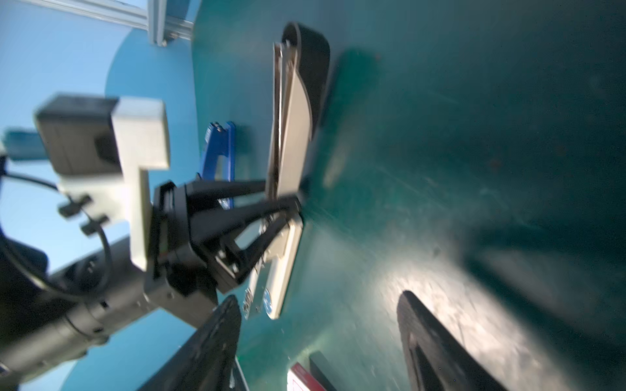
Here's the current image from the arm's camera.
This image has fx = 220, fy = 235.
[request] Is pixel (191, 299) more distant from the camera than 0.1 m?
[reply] Yep
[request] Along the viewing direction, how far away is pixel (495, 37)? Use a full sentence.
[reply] Along the camera's viewing axis, pixel (495, 37) is 0.082 m out.
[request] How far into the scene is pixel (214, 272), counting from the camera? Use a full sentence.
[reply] The estimated depth of pixel (214, 272) from the camera is 0.157 m.
